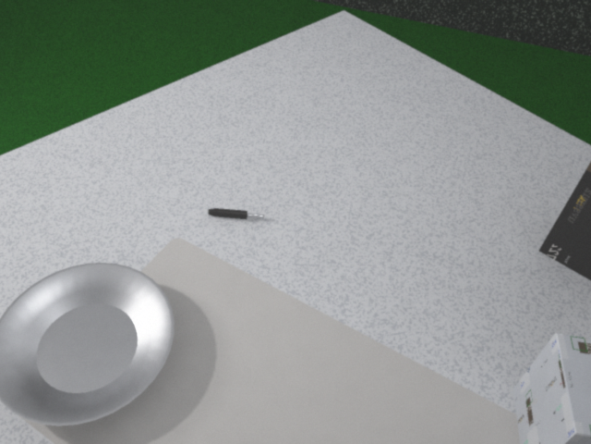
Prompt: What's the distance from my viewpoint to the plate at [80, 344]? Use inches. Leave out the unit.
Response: 18.1

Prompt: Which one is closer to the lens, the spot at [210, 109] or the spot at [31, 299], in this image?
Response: spot at [31, 299]

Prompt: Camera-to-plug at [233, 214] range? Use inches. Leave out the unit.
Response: 22.1

